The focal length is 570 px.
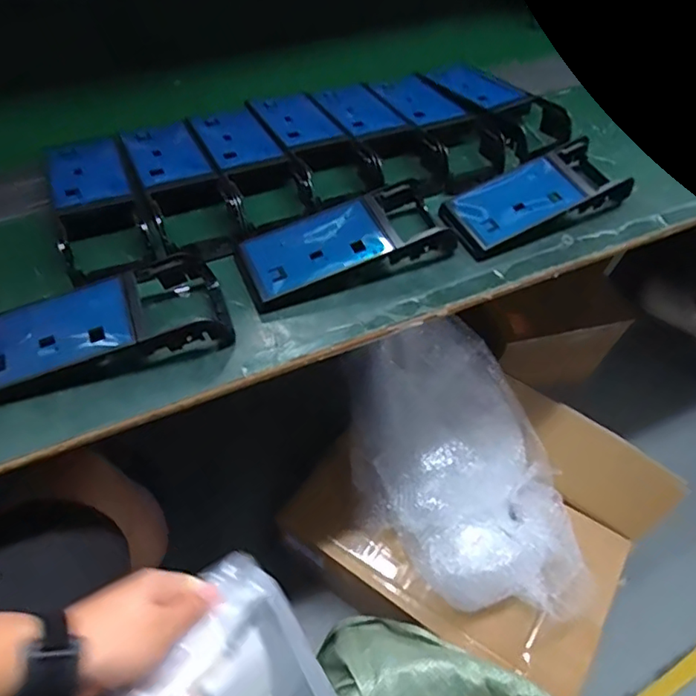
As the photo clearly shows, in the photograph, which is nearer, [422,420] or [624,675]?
[422,420]

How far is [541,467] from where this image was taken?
884 millimetres

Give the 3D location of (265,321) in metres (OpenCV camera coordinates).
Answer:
(-0.078, -0.025, 0.532)

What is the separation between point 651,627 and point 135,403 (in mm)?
1111

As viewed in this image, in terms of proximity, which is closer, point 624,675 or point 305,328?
point 305,328

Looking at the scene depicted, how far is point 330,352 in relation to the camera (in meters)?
0.517

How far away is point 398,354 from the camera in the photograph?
90.4 cm

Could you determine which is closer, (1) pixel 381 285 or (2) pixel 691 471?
(1) pixel 381 285

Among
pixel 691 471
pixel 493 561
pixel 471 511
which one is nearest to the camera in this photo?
pixel 493 561

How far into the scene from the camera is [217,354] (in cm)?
50.3

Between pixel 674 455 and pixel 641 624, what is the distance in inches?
14.34

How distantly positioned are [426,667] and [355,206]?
1.628ft

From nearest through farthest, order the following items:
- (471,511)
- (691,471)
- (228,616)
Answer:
1. (228,616)
2. (471,511)
3. (691,471)

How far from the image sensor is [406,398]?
2.967ft

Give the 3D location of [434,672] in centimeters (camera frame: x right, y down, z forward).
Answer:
(9.3, 34.8, 61.2)

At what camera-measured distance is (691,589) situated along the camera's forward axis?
1.116m

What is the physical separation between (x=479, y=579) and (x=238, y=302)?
520 millimetres

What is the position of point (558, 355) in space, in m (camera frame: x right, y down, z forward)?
(0.452, 0.017, 1.223)

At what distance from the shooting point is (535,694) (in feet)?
2.008

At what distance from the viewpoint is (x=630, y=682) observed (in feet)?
3.420

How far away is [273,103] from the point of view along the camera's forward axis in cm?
68.4

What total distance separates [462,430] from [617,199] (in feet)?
1.363

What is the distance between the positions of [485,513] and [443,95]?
596 millimetres
